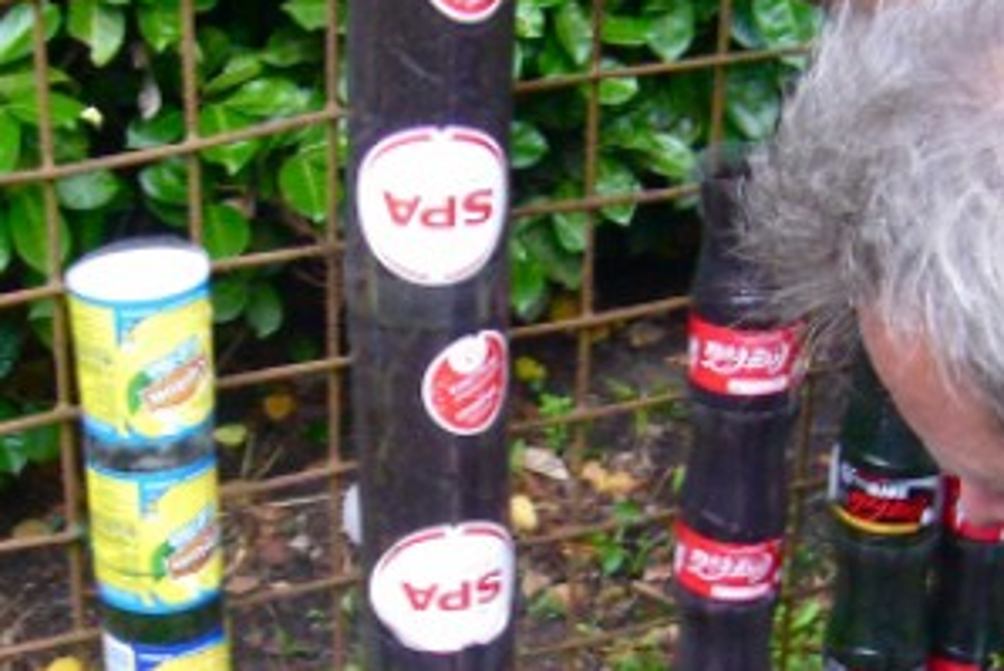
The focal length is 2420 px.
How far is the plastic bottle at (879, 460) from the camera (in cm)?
228.1
